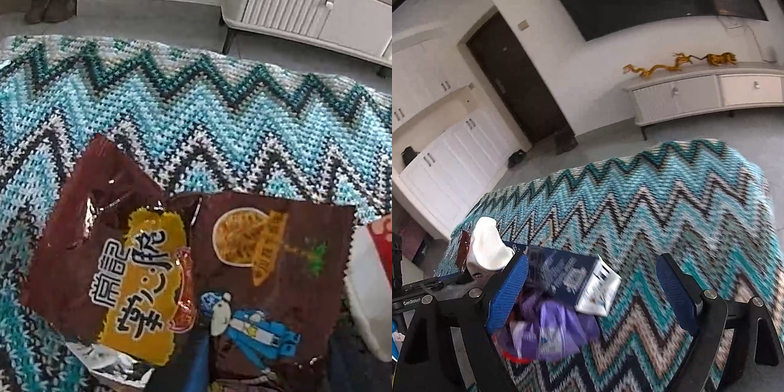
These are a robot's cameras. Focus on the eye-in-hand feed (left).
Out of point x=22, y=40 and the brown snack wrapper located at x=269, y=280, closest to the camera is the brown snack wrapper located at x=269, y=280.
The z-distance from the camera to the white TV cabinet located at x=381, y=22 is one hundred eleven centimetres.
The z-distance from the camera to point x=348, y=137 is twenty-three centimetres.
